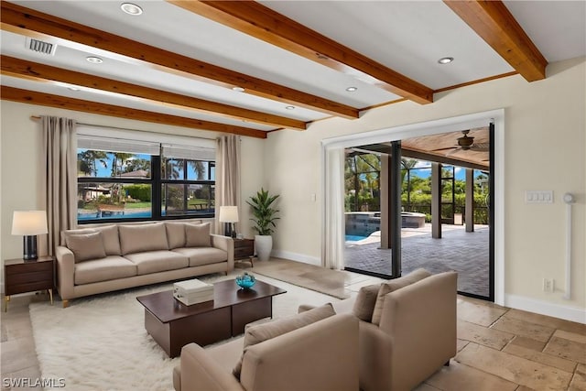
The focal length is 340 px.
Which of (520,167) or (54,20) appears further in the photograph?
(520,167)

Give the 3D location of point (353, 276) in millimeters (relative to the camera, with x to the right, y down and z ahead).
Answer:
(956, 1266, 5266)

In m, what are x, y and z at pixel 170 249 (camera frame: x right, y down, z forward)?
(-1.87, 0.82, 5.12)

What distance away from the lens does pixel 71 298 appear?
12.8 feet

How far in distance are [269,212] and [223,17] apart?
469 centimetres

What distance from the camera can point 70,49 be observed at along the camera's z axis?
10.4 ft

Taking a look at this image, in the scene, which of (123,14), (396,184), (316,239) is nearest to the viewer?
(123,14)

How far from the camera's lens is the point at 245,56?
3340 millimetres

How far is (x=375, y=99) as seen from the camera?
4809 mm

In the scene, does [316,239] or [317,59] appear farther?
[316,239]

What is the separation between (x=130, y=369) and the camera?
97.9 inches

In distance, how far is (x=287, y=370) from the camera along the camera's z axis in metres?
1.42

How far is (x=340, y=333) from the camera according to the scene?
166 centimetres

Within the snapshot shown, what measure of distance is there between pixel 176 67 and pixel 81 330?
2.67 meters

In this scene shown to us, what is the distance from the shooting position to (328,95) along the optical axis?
4629mm

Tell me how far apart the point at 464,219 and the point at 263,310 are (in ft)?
12.0

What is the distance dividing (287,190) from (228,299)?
3773 millimetres

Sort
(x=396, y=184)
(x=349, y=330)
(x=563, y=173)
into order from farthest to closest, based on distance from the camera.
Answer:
1. (x=396, y=184)
2. (x=563, y=173)
3. (x=349, y=330)

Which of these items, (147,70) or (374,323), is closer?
(374,323)

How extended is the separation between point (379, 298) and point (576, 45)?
309 cm

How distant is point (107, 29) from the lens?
2805mm

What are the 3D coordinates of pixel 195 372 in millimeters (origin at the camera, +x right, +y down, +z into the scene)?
(-467, 847, 1606)

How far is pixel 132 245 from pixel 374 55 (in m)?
4.03
